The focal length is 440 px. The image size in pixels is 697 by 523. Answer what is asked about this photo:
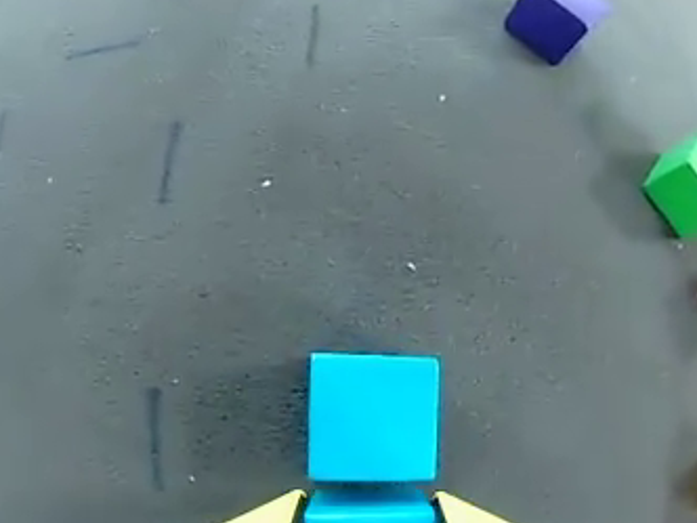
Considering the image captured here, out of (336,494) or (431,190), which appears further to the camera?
(431,190)

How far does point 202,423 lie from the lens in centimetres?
11.9

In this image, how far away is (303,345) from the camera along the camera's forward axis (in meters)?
0.128

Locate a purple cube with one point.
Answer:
(557, 11)

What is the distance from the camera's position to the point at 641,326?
14.1cm

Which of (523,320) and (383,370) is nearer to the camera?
(383,370)

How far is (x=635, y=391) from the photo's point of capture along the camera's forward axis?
5.27 inches

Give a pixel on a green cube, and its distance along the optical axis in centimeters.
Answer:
(695, 181), 12.9 centimeters

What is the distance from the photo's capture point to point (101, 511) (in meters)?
0.108

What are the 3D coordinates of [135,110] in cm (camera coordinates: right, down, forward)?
(-7.8, -5.8, 14.4)

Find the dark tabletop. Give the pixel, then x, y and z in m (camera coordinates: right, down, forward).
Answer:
[99,238], at (-0.082, -0.010, 0.130)

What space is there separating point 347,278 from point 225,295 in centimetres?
3.7

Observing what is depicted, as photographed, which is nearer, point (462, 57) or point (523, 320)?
point (523, 320)

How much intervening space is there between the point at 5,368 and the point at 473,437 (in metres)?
0.160

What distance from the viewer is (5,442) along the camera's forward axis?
0.358 ft

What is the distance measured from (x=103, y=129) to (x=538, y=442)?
18.8cm

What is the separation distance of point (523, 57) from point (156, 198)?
156 mm

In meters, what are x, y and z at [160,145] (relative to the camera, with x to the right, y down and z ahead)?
(-0.065, -0.042, 0.141)

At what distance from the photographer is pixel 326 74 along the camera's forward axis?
15.4 centimetres

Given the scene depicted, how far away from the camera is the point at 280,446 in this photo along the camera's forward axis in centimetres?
11.9
